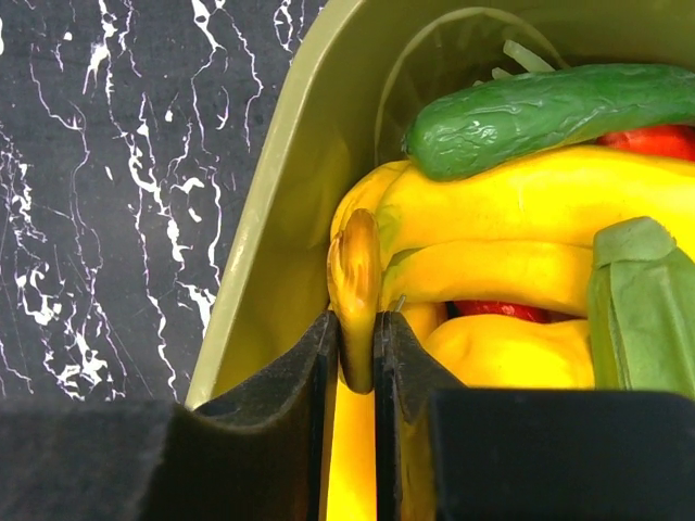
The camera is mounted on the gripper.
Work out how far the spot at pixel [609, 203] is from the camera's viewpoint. 15.6 centimetres
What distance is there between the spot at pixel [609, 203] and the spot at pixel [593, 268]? 2.4 centimetres
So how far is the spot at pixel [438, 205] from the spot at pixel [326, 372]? 9.0 centimetres
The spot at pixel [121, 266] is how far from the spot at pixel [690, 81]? 34.2 centimetres
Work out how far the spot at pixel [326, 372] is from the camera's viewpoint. 10.2 centimetres
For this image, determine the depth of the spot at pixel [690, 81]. 15.8 centimetres
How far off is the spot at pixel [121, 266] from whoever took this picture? 34.2 centimetres
